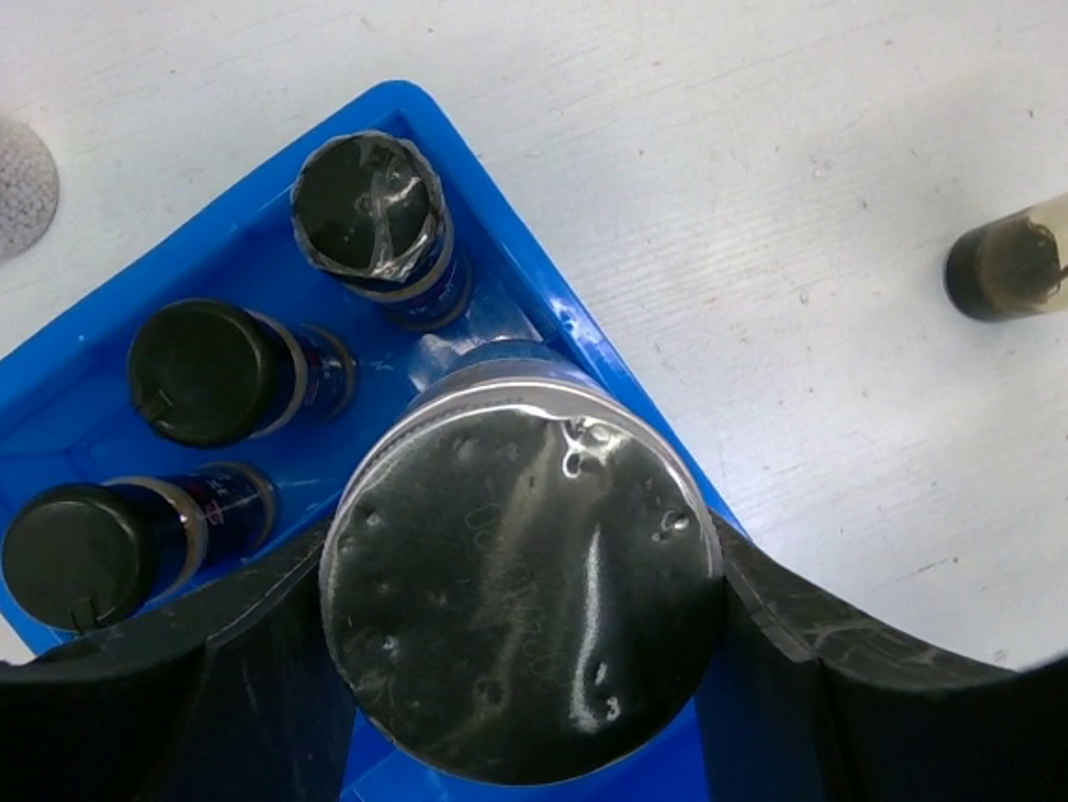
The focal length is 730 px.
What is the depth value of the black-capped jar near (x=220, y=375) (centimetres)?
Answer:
19.6 cm
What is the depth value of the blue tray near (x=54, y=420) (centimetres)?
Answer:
24.1 cm
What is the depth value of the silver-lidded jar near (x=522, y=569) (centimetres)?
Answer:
10.1 cm
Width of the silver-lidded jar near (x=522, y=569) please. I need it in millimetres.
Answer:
57 mm
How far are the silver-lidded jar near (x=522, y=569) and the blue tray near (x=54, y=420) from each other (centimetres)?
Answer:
21.6 cm
